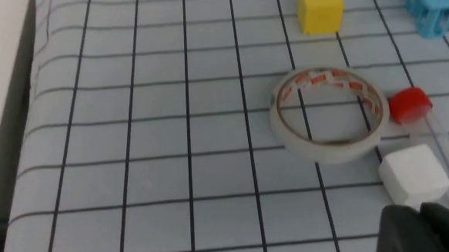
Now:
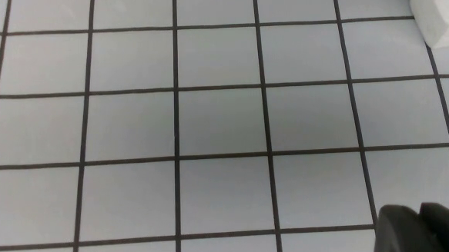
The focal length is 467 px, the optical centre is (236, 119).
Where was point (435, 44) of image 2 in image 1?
hidden
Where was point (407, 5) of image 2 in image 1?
[375, 173]
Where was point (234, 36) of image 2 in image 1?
[239, 205]
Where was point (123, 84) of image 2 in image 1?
[151, 251]
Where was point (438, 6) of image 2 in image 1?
[397, 178]
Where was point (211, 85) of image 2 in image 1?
[222, 249]
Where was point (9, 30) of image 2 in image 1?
[60, 210]
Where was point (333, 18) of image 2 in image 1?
[317, 185]
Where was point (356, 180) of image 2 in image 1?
out of view
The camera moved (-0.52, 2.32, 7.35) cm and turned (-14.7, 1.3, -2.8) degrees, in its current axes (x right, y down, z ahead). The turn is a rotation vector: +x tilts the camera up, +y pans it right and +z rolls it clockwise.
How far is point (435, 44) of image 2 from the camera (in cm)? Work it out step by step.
In image 1: hidden, so can't triangulate
Depth by eye: about 27.1 cm
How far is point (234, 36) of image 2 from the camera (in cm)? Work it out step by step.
In image 1: (239, 205)
Lens distortion: small
Without the rotation = (239, 205) rotated by (14.7, -1.3, 2.8) degrees = (227, 84)
Shift in y = 84 - 36 = 48 px
Pixels from centre = 84 - 119 = -35 px
Depth = (focal length * move down - pixels from centre * move ahead) / shift = (467 * 2.32 - (-35) * 7.35) / 48 = (1083.44 - (-257.25)) / 48 = 1340.69 / 48 = 27.9 cm
